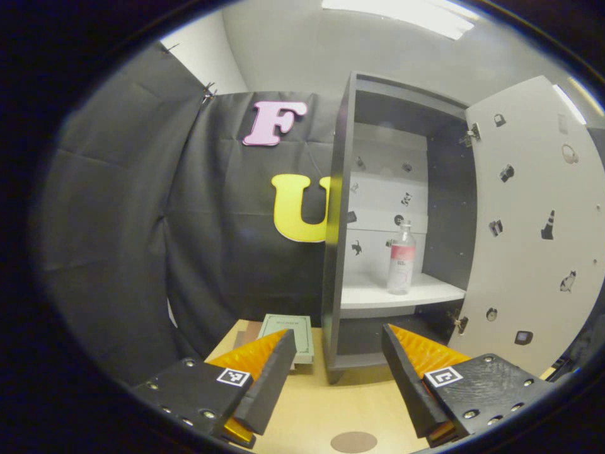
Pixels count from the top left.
Which one's nearer, the surface at <188, 243> or the surface at <483, 202>? Answer: The surface at <483, 202> is the nearer one.
Under 30 inches from the camera, the surface at <338, 302>? (yes/no) Answer: yes
For the log: distance between the surface at <188, 243> and the surface at <312, 197>? [inches] Answer: Just about 24.5 inches.
Any idea how far the surface at <198, 284> is from the surface at <208, 337>? [inches] Answer: Somewhere around 13.5 inches.
Can you tell how far the surface at <208, 337> is from the camera? [inches] Answer: About 32.5 inches.
How far do you reckon the surface at <483, 202> is from the surface at <215, 271>? [inches] Answer: Roughly 40.4 inches in a straight line.
